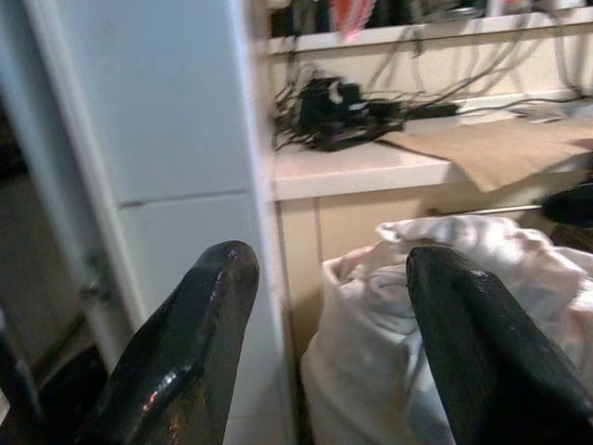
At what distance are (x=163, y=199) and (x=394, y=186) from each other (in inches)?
16.52

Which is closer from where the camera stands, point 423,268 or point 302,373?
point 423,268

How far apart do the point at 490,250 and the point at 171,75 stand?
1.176 feet

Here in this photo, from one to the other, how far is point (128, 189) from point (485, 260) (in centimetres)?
37.2

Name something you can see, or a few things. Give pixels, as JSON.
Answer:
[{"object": "white pillar", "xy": [176, 139]}]

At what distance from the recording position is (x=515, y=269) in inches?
14.85

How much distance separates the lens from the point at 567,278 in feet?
1.094

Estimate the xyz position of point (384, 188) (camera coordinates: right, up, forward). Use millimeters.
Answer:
(152, 61, 664)

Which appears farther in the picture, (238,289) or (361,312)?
(361,312)

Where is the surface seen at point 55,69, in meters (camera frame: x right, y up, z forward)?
(-0.206, 0.131, 0.318)

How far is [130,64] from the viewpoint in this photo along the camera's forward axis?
1.070ft

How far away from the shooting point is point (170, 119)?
347mm

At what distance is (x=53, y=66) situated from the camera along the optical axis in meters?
0.316

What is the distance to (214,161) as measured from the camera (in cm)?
36.7

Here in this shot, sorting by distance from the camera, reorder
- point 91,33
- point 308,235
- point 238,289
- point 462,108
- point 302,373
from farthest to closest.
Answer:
point 462,108, point 308,235, point 302,373, point 91,33, point 238,289

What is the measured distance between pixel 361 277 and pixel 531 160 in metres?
0.403

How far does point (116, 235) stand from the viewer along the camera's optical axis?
1.249 feet

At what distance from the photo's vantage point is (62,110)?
0.332m
